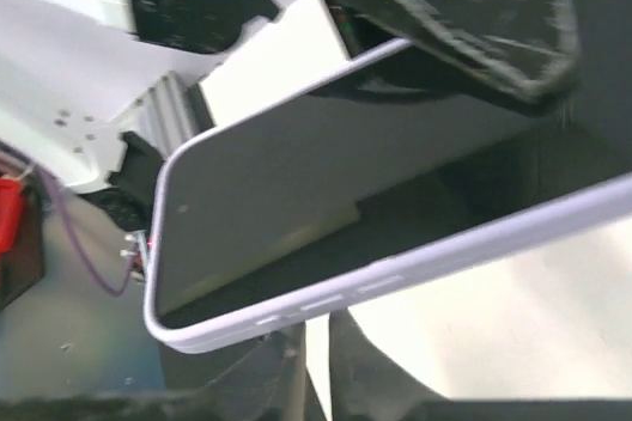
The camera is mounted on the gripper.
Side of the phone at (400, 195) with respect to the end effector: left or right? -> right
